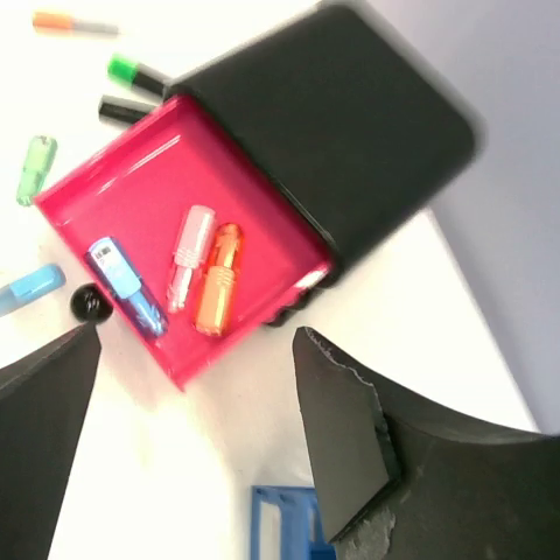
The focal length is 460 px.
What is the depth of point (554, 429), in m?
0.50
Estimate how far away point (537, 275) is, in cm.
47.8
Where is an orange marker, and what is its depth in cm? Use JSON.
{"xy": [217, 280], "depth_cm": 35.1}
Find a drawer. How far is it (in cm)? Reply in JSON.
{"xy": [147, 187], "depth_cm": 37.6}
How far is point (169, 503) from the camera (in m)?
0.40
